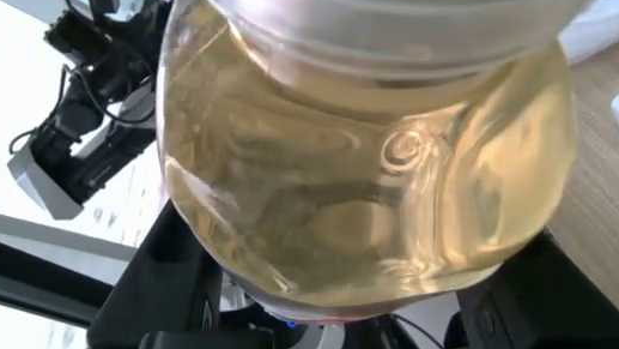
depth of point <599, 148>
36.5 cm.

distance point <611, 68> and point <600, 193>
12.8 cm.

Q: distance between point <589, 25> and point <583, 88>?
6.3 cm.

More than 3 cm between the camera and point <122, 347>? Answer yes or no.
Yes.

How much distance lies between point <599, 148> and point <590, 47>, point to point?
9.6 cm.

